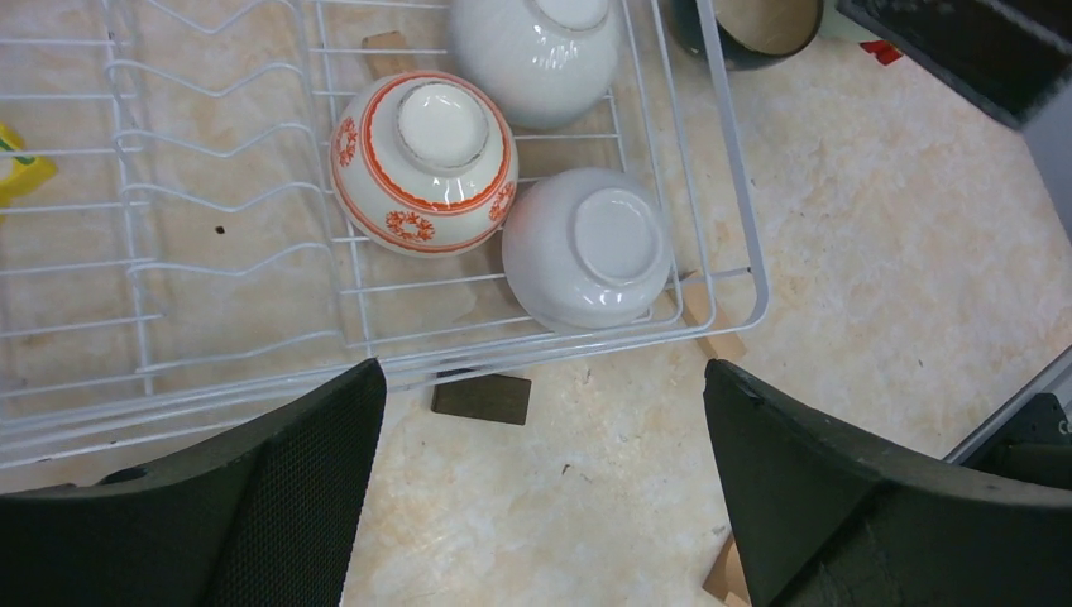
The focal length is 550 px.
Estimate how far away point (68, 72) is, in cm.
30.3
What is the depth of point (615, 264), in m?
0.318
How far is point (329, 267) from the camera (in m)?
0.338
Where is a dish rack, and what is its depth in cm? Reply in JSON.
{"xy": [199, 291], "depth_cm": 31.1}
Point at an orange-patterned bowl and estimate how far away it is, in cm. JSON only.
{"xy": [422, 158], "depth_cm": 27.6}
